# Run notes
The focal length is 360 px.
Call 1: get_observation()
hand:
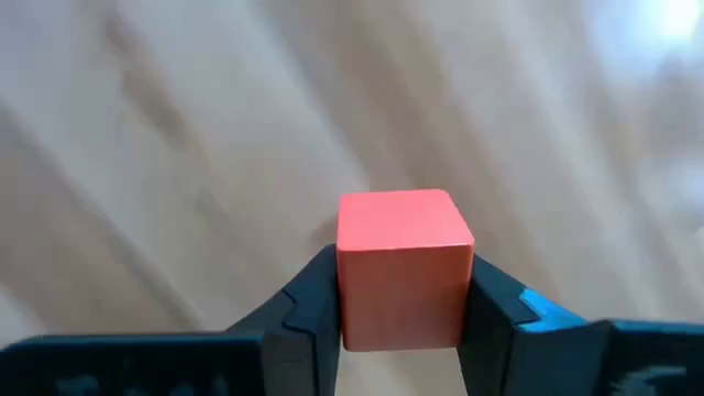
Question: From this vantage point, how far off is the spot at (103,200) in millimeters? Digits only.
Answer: 128

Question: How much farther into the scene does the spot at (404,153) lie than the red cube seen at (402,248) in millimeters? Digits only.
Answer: 71

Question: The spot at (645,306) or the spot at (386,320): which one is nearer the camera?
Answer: spot at (386,320)

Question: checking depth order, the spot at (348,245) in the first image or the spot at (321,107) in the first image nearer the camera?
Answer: spot at (348,245) in the first image

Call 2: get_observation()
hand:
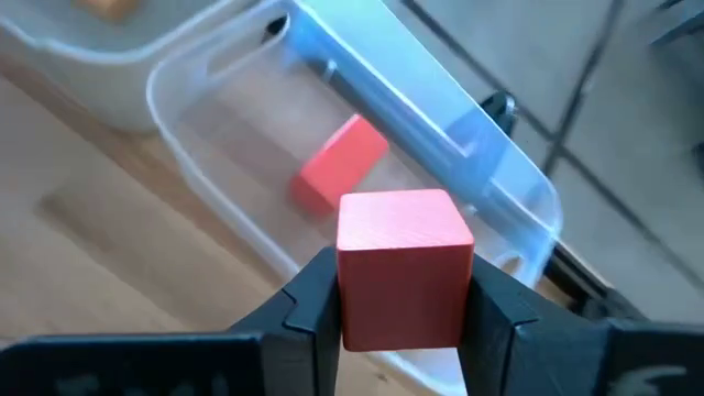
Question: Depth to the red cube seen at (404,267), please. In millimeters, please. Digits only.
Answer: 78

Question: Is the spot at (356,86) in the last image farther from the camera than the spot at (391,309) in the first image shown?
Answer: yes

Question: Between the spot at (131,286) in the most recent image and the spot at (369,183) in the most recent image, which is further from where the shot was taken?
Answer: spot at (369,183) in the most recent image

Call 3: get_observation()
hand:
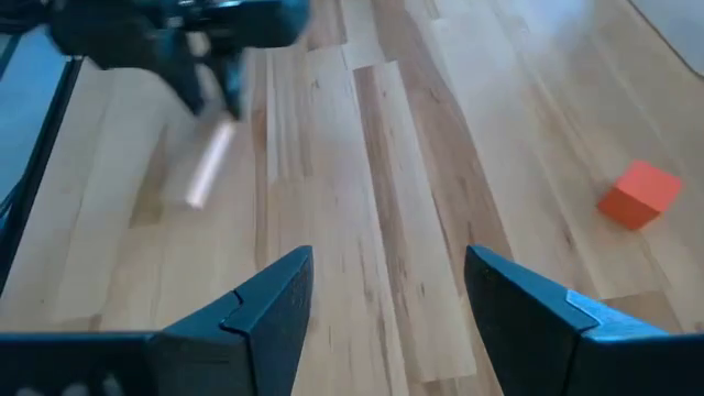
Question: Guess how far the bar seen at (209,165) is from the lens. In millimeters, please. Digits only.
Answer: 321

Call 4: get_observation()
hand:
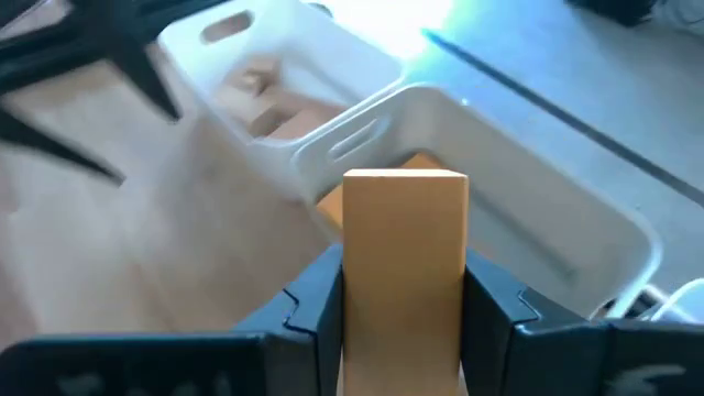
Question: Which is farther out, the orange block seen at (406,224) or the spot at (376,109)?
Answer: spot at (376,109)

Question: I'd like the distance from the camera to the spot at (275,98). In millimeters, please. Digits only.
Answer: 343

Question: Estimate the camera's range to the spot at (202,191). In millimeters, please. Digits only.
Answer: 313

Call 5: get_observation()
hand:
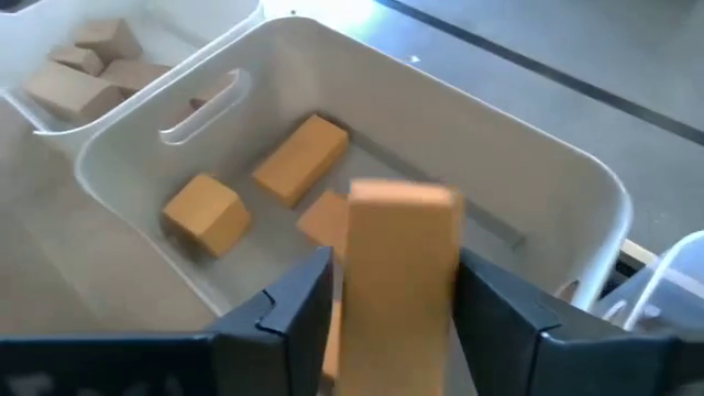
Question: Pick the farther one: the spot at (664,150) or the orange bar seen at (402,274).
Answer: spot at (664,150)

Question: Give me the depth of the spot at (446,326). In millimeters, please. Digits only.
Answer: 92

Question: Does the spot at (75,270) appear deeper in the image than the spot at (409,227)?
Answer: yes

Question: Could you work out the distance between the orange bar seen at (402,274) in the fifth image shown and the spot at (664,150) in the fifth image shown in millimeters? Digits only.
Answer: 252

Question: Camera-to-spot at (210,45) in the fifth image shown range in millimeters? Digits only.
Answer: 182

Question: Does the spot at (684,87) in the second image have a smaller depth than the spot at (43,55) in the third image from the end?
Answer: no

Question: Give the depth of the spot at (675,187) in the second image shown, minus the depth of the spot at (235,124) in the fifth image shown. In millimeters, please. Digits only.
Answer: 1941

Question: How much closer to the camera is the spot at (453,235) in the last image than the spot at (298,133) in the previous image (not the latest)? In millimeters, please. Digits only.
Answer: 230

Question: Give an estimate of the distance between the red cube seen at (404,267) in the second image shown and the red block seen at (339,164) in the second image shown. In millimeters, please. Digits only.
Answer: 141

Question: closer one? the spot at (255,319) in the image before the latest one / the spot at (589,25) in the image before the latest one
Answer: spot at (255,319) in the image before the latest one

